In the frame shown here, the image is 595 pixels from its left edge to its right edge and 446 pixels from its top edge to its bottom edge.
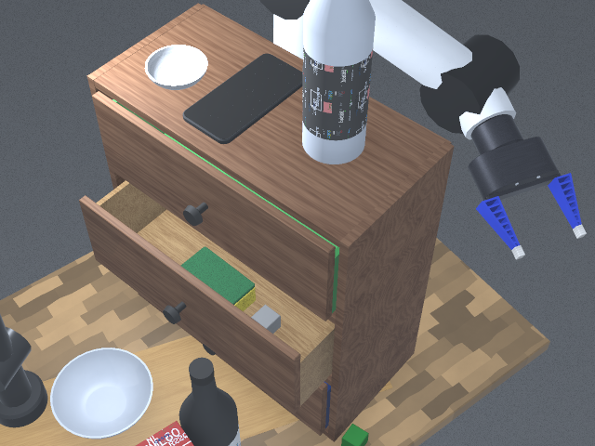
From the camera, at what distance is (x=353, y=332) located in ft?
3.755

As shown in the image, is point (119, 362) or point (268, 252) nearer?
point (268, 252)

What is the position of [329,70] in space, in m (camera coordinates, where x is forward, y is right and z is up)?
(0.948, 0.034, 0.163)

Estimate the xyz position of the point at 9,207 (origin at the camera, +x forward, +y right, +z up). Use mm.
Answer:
(2451, -791, 42)

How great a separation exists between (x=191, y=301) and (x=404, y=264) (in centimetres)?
28.6

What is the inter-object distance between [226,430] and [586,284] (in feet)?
4.642

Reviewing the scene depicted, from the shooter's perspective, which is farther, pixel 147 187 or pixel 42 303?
pixel 42 303

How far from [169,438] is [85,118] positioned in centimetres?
172.2

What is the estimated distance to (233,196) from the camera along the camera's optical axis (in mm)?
1061

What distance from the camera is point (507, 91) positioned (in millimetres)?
1271

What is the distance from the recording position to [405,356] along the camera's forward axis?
55.56 inches

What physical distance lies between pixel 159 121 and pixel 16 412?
532mm

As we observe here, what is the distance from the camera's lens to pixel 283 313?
1.288 meters

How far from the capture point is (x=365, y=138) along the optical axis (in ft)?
3.561

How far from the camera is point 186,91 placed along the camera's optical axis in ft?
3.739

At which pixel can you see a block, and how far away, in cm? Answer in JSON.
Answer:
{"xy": [268, 319], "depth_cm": 124.7}

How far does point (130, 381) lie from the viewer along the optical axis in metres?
1.396

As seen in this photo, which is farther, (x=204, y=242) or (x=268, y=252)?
(x=204, y=242)
